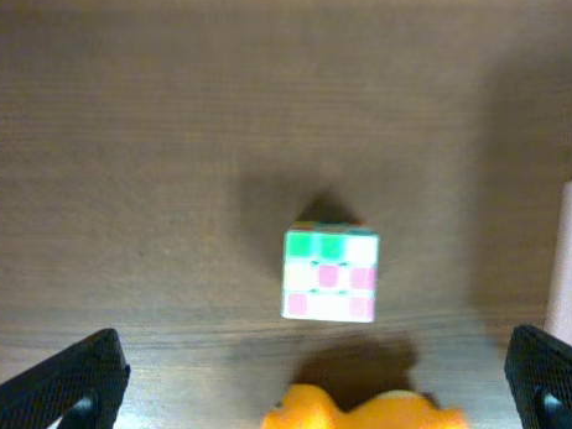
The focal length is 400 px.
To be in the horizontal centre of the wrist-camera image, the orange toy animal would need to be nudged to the left.
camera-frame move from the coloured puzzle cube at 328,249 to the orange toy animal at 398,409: 48mm to the right, 112mm down and 23mm forward
